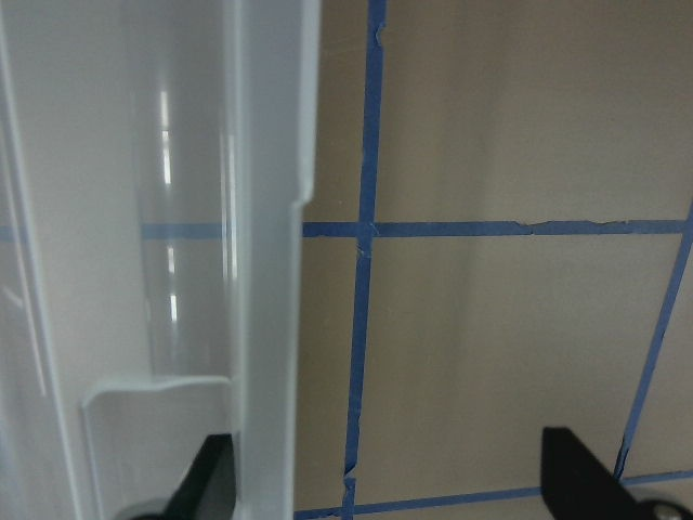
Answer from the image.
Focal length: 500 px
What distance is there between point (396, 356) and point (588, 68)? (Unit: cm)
Estimated: 22.6 centimeters.
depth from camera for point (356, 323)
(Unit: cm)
Roughly 34.8 centimeters from the viewpoint.
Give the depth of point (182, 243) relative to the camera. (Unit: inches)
12.1 inches from the camera.
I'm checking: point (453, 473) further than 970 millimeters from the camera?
no
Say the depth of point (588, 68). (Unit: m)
Approximately 0.309 meters.
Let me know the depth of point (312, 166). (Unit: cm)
Depth: 30.4 centimeters.
